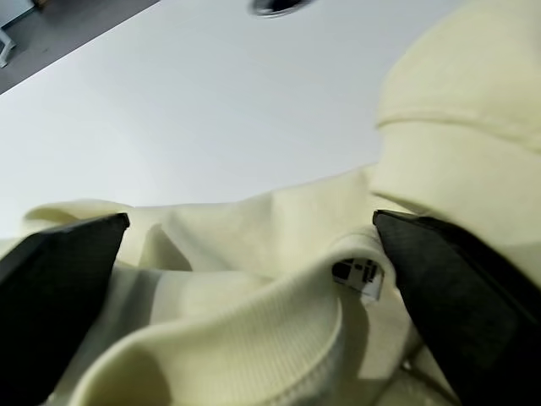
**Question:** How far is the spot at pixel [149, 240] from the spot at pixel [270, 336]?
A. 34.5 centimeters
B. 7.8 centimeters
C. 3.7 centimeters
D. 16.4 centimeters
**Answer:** B.

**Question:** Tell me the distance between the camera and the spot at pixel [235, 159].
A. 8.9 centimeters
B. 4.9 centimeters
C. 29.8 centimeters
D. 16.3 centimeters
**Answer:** D.

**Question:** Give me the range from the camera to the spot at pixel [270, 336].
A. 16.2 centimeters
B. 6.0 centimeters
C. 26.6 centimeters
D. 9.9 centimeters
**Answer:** B.

